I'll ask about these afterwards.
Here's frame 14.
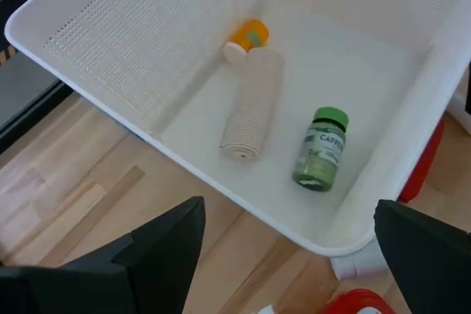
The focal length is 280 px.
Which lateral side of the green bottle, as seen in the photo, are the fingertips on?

left

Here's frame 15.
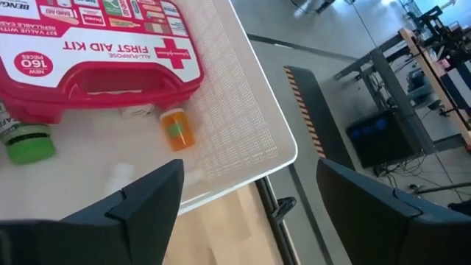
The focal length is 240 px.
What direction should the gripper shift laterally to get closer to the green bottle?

left

